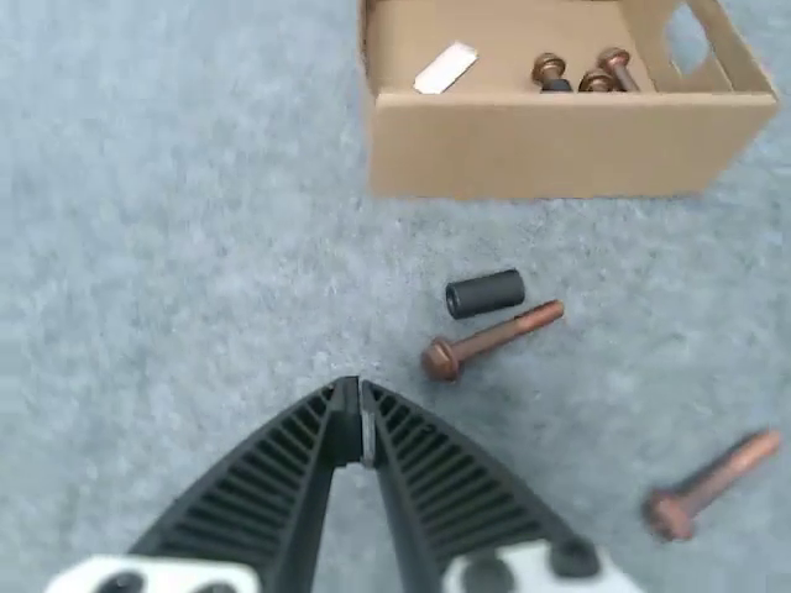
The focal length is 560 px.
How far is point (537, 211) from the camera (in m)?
0.303
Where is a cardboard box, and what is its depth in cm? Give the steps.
Location: (555, 147)
Endpoints: (368, 100), (776, 100)
Apparent span = 776 - 368 = 408 px
Actual span ≈ 18.7 cm
Depth = focal length × actual span / apparent span = 560 × 18.7 / 408 = 25.7 cm
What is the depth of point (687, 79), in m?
0.325
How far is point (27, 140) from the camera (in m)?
0.308
